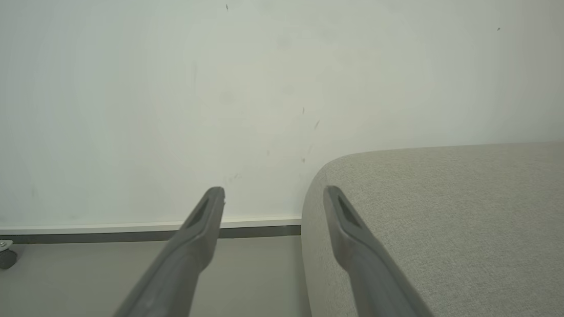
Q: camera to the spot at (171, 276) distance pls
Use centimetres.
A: The depth is 6.2 centimetres.
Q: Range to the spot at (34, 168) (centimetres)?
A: Roughly 63.0 centimetres.
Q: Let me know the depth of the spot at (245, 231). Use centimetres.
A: Its depth is about 73.9 centimetres.
